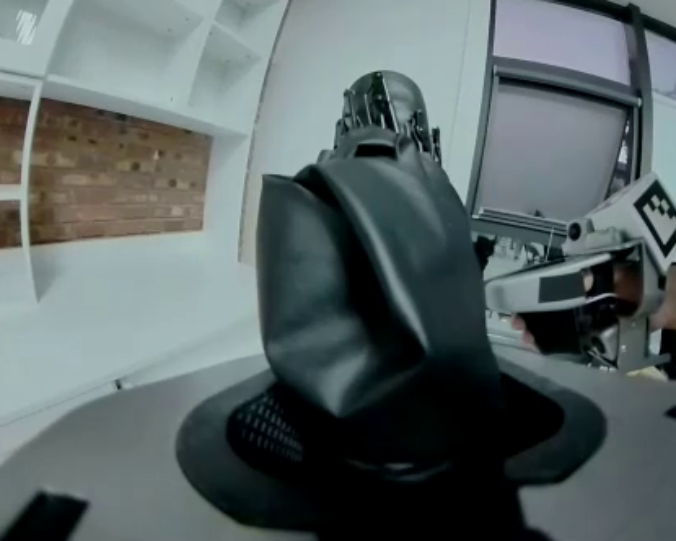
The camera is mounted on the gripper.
Query: Estimate depth: the spot at pixel (375,43).
Result: About 87.1 centimetres
Query: Length of the straight line joining the spot at pixel (452,74) and the spot at pixel (375,43)?
Result: About 42.7 centimetres
Query: please estimate depth for the spot at pixel (326,113)
Result: About 106.0 centimetres
Query: Please report the distance between the lens and the spot at pixel (491,152).
Result: About 100.1 centimetres
Query: How far away from the viewer does the spot at pixel (284,48) sit?
Result: About 109.7 centimetres
Query: how far away is the spot at pixel (491,152) from the spot at pixel (298,74)
Result: About 112.6 centimetres
Query: Determine whether the spot at pixel (298,74) is positioned at a distance of less than 70 centimetres from the camera.
Result: No
